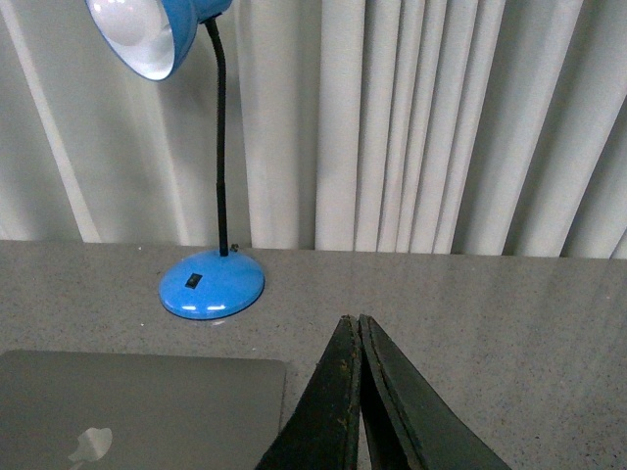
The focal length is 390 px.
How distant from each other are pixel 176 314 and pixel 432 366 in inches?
12.16

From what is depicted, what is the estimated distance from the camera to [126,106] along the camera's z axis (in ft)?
1.857

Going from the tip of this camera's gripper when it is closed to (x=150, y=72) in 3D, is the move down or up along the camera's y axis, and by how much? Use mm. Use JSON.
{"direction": "up", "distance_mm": 185}

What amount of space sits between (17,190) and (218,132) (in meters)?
0.383

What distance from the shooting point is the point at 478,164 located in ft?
1.869

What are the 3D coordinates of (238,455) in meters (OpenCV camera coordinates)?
(-0.064, 0.183, 0.328)

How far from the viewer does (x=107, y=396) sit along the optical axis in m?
0.376

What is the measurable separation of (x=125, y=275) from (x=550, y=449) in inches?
21.38

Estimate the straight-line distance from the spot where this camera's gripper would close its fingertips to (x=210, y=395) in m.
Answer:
0.325

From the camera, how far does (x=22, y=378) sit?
39.4 centimetres

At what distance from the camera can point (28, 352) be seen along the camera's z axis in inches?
16.63

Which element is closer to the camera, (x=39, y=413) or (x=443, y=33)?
(x=39, y=413)

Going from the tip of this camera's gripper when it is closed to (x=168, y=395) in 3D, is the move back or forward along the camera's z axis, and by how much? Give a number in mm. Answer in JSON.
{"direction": "forward", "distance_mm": 278}

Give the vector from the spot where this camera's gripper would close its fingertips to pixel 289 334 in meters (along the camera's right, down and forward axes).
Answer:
(-0.037, 0.089, 0.361)

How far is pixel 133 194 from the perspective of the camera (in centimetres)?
63.6

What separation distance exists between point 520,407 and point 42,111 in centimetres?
66.9

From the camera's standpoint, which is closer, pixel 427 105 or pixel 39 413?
pixel 39 413

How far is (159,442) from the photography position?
1.103ft

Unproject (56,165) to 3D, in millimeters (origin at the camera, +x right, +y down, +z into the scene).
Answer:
(-405, -116, 607)

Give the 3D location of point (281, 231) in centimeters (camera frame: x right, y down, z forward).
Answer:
(-5.1, -1.3, 61.6)

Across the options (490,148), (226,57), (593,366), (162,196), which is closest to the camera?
(593,366)

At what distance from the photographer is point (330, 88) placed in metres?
0.488

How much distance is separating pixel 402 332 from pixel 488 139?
0.300 metres

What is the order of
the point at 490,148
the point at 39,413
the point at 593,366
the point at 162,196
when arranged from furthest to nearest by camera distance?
the point at 162,196
the point at 490,148
the point at 593,366
the point at 39,413

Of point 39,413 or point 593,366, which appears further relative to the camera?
point 593,366

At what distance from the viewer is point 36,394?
0.378 metres

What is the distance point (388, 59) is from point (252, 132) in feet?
0.646
